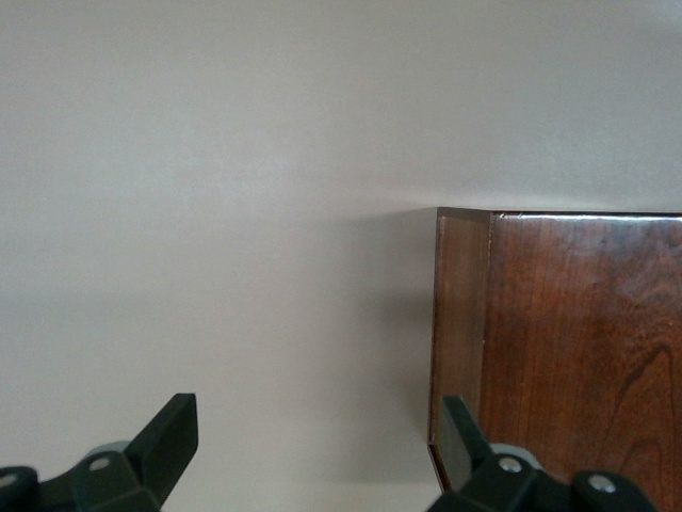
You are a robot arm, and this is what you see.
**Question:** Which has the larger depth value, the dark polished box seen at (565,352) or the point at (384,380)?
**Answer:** The point at (384,380), by depth.

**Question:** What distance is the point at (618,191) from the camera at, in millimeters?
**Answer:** It's about 551mm away.

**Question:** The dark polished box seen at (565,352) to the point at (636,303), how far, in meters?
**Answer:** Estimated: 0.073m.

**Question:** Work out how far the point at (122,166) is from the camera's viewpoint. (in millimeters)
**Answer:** The camera is 555mm from the point at (122,166).

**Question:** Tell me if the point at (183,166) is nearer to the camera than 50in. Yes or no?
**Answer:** Yes.

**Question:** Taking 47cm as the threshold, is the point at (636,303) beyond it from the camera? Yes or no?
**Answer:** No.

